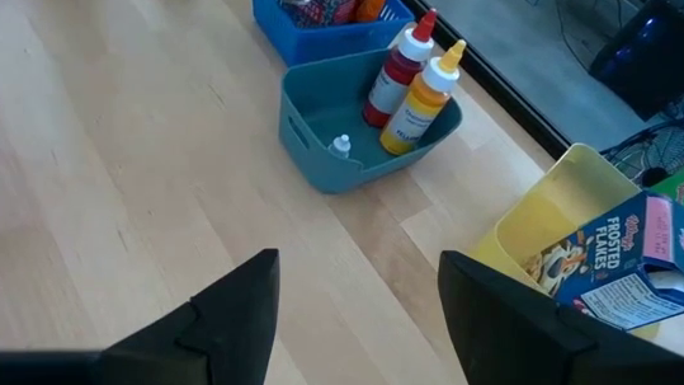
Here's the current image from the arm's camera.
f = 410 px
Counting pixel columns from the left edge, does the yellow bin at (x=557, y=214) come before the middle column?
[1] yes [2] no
2
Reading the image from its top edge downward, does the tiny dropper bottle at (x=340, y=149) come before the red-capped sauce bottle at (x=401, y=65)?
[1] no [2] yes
1
